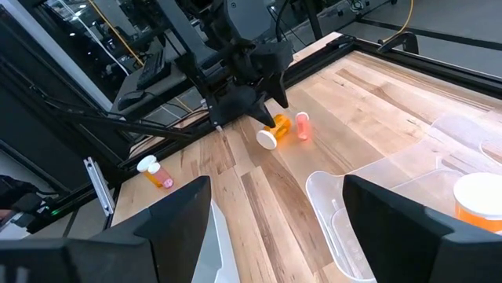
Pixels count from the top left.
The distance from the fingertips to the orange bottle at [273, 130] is 15.5 inches.
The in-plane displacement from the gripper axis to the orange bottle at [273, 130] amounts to 0.8 inches right and 4.0 inches down.
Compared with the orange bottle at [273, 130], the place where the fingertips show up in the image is lower.
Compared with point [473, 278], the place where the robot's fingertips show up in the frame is higher.
